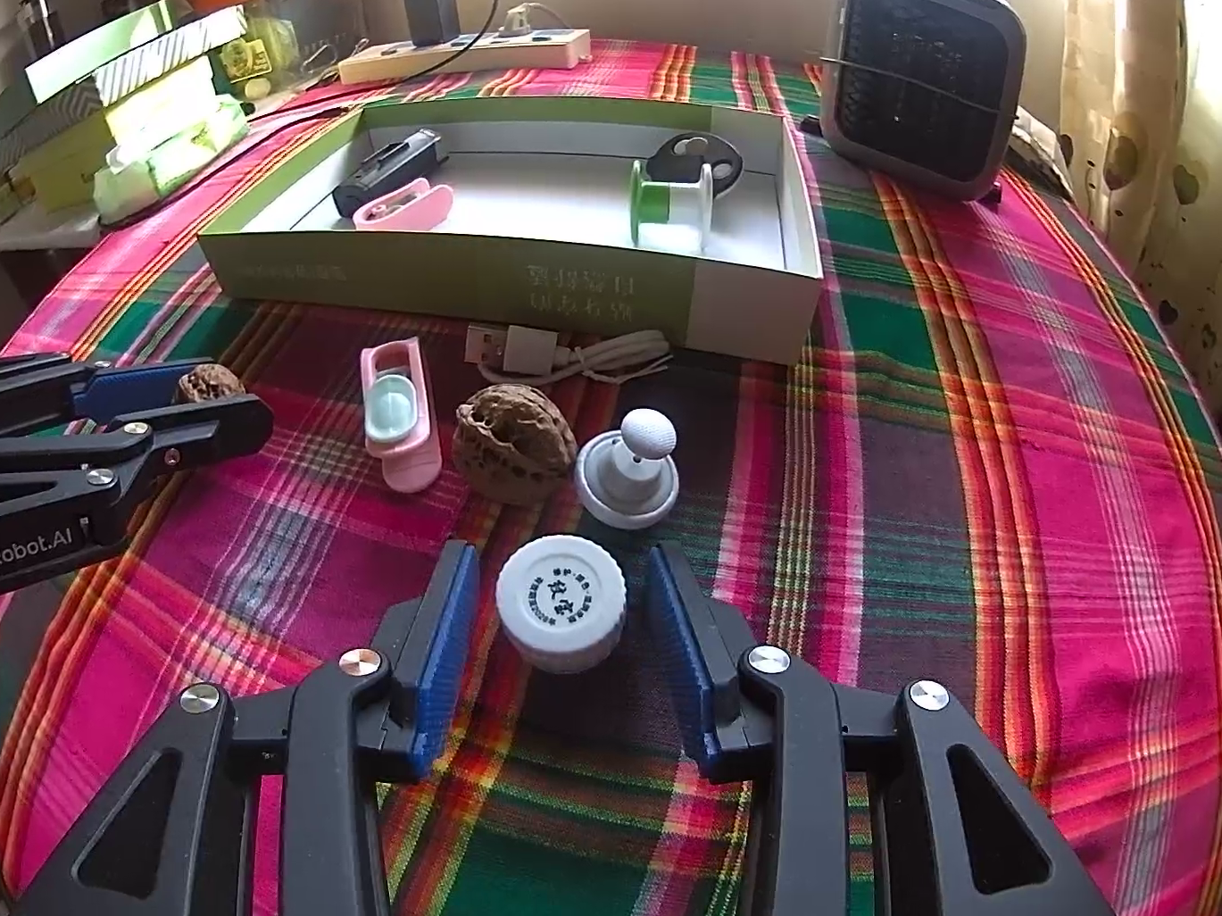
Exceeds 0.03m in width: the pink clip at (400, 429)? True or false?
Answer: False
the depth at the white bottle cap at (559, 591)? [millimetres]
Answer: The depth is 106mm.
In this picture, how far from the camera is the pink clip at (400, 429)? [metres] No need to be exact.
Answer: That's 0.13m.
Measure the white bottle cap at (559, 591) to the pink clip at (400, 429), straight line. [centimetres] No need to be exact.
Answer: roughly 6cm
